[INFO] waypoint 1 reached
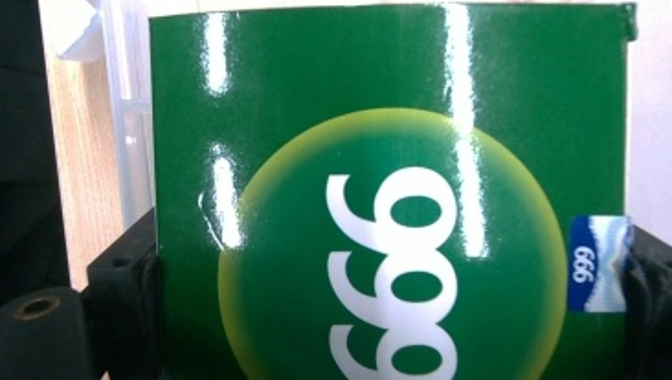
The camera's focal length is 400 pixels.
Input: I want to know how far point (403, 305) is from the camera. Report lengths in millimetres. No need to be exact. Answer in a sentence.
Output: The camera is separated from point (403, 305) by 68 mm.
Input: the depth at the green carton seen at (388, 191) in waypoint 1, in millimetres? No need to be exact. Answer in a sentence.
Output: Relative to the camera, the green carton seen at (388, 191) in waypoint 1 sits at a depth of 65 mm.
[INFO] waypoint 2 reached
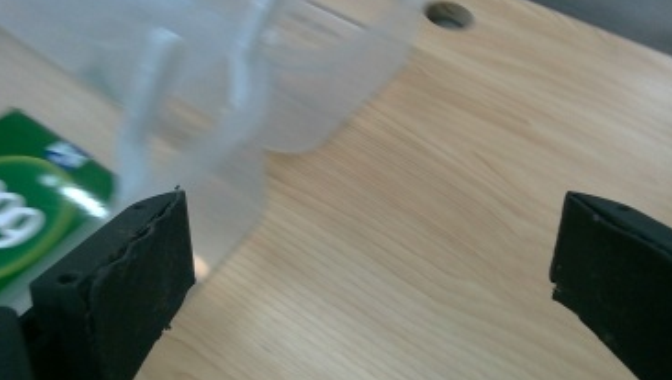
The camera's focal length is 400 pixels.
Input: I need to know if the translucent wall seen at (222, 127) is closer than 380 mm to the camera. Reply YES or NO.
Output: YES
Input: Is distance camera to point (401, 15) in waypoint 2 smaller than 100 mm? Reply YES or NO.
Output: NO
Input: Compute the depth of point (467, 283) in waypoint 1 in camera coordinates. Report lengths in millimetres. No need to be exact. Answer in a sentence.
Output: Seen from the camera, point (467, 283) in waypoint 1 lies at a depth of 67 mm.
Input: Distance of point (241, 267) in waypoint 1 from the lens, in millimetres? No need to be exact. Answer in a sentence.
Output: Along the camera's viewing axis, point (241, 267) in waypoint 1 is 69 mm out.
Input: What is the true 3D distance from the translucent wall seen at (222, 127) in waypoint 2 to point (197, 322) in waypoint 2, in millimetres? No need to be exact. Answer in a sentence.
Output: The translucent wall seen at (222, 127) in waypoint 2 and point (197, 322) in waypoint 2 are 110 mm apart.
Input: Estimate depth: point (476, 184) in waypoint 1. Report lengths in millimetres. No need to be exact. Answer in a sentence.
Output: Relative to the camera, point (476, 184) in waypoint 1 sits at a depth of 65 mm.
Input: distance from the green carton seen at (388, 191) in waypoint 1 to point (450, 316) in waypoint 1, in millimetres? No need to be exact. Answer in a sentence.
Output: Point (450, 316) in waypoint 1 lies at a distance from the green carton seen at (388, 191) in waypoint 1 of about 24 mm.
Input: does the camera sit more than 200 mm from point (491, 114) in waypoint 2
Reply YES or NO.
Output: YES
